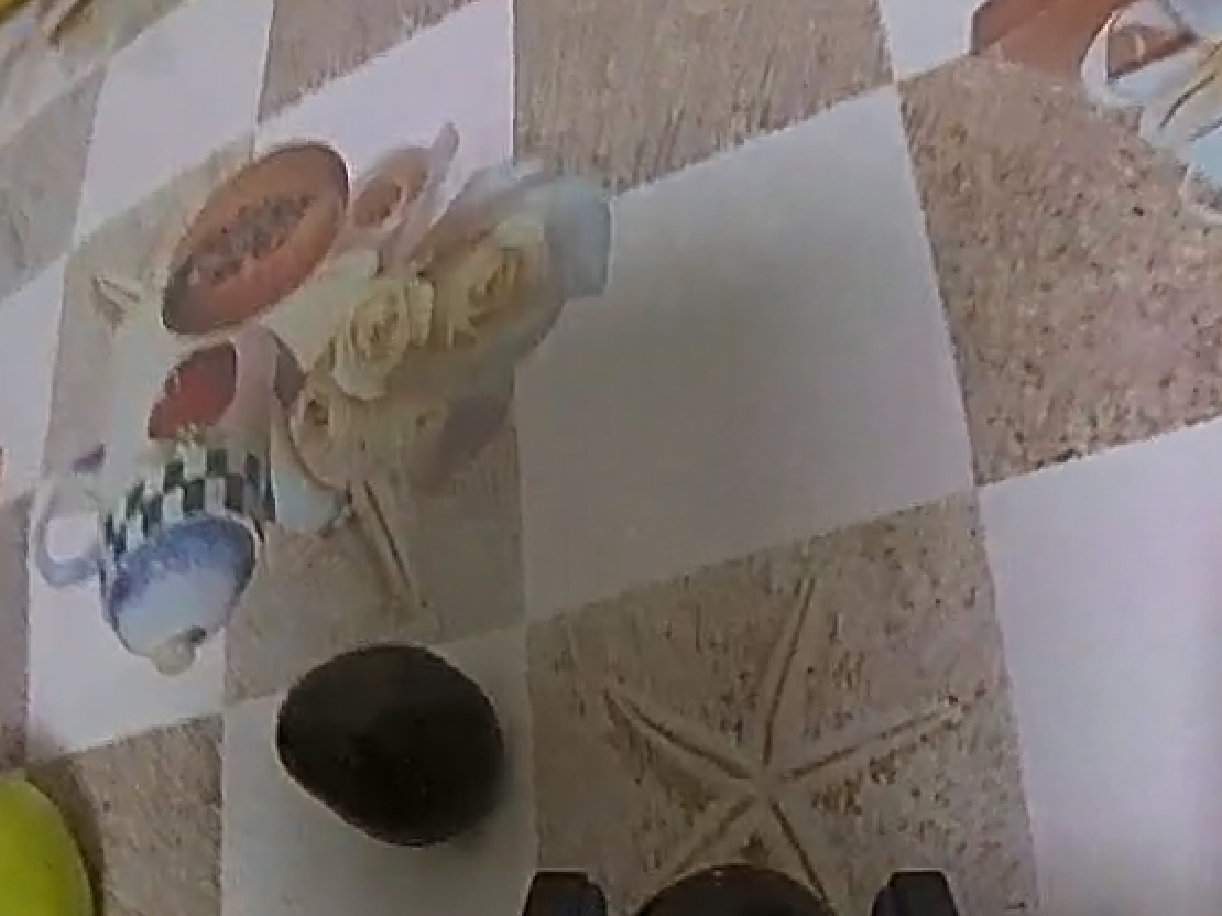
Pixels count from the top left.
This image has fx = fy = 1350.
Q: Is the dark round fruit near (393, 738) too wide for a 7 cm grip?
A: no
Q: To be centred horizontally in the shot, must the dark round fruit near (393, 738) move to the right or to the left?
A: right
